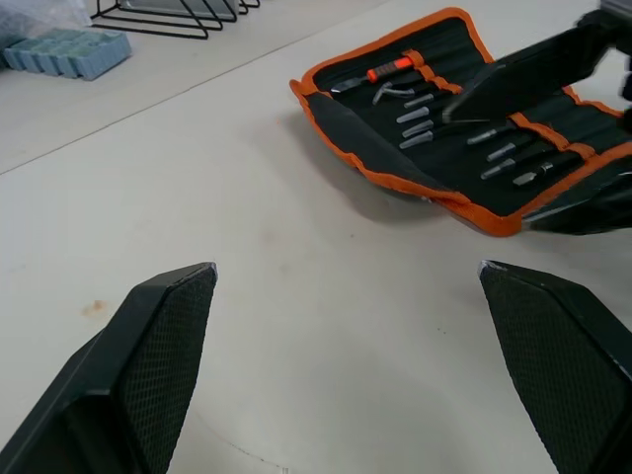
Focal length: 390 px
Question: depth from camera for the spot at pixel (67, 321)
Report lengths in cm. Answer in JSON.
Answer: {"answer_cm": 17}

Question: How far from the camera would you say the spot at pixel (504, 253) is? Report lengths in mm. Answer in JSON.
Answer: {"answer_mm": 187}

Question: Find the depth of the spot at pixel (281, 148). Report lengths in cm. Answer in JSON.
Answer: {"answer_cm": 26}

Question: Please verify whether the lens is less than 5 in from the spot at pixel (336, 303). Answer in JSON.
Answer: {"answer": false}

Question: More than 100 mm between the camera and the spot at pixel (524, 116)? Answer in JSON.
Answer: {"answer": true}

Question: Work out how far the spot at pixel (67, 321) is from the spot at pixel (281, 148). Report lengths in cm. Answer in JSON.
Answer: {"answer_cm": 15}

